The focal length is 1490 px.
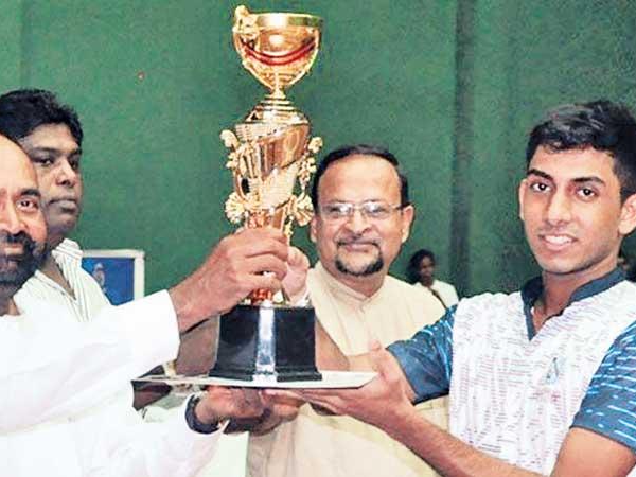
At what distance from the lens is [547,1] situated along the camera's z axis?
33.2 feet

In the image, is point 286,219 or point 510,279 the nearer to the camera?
point 286,219

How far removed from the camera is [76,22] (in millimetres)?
7953

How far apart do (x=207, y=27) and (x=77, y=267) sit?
16.0 ft

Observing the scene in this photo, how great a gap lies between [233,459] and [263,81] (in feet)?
4.67

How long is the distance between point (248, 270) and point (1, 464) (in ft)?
2.06

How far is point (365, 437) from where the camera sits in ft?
13.4

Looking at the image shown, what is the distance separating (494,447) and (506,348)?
20 cm

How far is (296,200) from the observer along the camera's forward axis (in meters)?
3.36

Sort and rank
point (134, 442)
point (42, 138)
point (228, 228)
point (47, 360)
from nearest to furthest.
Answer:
point (47, 360), point (134, 442), point (42, 138), point (228, 228)

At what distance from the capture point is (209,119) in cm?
877

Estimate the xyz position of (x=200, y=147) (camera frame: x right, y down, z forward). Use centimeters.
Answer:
(-68, -53, 871)

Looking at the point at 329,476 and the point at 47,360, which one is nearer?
the point at 47,360

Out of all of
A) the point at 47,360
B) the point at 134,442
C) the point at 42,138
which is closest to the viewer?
the point at 47,360

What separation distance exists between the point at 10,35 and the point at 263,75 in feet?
14.1

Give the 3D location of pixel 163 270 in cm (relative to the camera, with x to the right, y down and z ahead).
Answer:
(-88, 18, 852)

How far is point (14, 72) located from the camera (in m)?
7.33

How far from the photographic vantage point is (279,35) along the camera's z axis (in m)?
3.30

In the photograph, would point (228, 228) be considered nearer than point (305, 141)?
No

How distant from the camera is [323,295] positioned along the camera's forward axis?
4262mm

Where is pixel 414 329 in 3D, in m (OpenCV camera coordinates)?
(0.28, 0.27, 4.37)

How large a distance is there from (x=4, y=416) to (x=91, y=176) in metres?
5.41

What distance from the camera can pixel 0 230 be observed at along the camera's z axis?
120 inches
